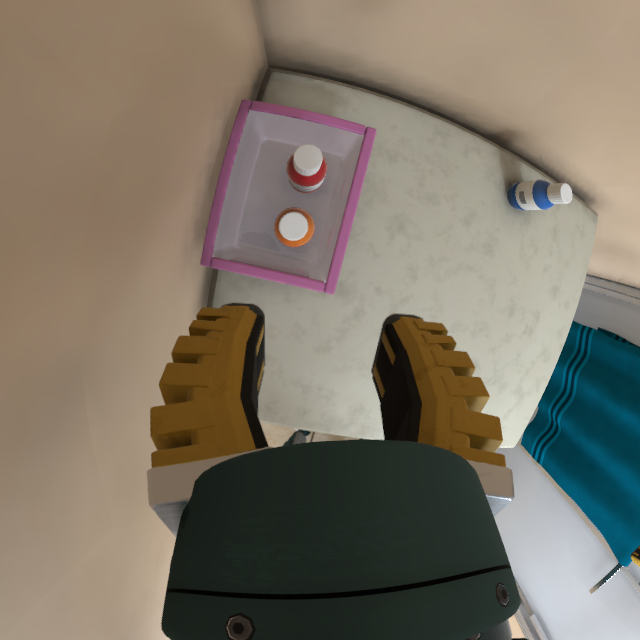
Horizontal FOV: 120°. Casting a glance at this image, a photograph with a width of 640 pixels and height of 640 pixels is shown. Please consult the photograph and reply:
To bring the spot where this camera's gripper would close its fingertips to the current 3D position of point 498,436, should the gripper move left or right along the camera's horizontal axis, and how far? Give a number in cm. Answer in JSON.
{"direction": "right", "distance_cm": 4.5}

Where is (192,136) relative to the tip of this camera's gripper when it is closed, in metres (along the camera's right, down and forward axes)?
(-0.084, -0.133, 0.043)

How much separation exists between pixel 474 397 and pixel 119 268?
159 mm

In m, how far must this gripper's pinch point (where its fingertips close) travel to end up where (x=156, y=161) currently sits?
0.132

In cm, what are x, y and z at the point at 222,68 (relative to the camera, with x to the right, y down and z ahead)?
(-6.9, -17.8, 15.6)

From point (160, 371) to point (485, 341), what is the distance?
0.349 metres

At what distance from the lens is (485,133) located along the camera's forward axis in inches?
11.10

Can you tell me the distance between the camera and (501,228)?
11.67 inches

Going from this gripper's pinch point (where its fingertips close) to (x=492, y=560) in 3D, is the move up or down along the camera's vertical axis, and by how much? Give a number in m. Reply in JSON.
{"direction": "down", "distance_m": 0.021}

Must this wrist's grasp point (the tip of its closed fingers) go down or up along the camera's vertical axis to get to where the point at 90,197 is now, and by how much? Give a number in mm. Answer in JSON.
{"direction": "up", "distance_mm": 62}

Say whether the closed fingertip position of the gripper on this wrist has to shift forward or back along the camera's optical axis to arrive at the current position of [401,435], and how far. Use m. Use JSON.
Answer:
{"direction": "back", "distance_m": 0.039}

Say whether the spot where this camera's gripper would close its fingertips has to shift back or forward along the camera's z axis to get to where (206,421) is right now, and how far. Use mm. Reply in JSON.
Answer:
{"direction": "back", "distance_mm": 54}

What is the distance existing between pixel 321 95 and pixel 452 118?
0.515ft

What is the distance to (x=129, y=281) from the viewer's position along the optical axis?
14.0 cm

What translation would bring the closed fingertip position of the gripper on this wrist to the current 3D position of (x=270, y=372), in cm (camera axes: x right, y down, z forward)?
(-5.5, 4.3, 20.9)

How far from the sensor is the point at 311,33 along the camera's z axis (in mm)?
184

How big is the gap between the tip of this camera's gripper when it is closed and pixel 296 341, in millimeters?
202

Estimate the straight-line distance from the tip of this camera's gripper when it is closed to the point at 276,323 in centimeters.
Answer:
19.9

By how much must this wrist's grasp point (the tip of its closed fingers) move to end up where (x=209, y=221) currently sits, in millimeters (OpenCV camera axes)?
(-88, -92, 103)

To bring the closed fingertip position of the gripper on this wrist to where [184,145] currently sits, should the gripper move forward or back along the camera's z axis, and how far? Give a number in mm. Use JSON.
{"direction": "forward", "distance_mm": 38}
